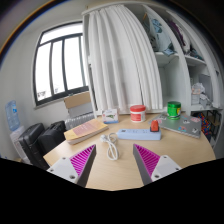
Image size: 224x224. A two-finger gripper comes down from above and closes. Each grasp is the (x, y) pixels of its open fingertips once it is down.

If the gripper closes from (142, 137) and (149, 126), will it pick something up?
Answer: No

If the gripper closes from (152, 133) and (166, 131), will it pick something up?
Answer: No

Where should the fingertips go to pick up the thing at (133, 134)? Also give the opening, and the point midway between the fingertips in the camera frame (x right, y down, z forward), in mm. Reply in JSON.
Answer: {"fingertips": [[147, 128], [161, 127]], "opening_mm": 56, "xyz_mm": [167, 62, 310]}

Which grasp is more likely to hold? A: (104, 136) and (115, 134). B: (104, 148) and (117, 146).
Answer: B

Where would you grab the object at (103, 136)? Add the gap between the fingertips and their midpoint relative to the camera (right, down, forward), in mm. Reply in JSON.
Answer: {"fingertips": [[101, 146], [118, 145]], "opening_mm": 69, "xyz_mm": [-9, 135, 325]}

